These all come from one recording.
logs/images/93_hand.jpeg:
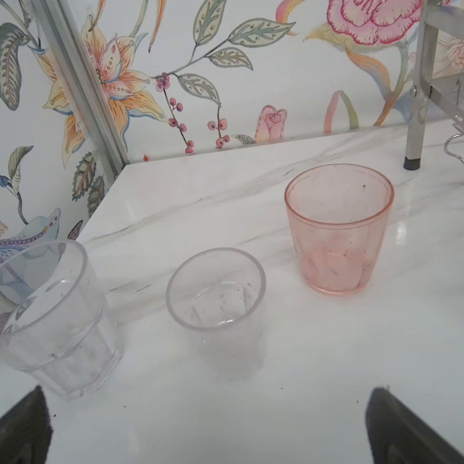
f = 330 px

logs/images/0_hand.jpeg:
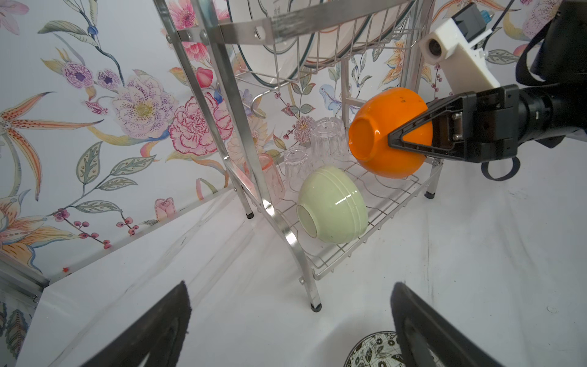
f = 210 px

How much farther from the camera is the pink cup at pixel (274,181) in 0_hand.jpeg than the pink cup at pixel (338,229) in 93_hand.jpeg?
7.5 inches
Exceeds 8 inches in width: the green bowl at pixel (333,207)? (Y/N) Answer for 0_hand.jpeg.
N
